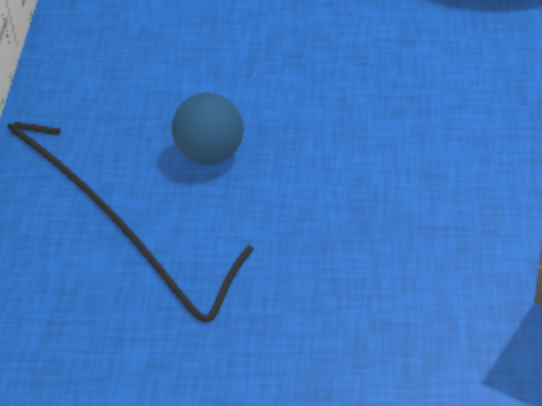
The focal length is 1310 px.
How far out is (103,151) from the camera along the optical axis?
107.2 cm

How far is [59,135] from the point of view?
1089 millimetres

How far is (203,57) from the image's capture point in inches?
45.51

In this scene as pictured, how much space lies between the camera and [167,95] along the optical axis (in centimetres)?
112.0

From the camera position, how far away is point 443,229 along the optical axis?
986 millimetres
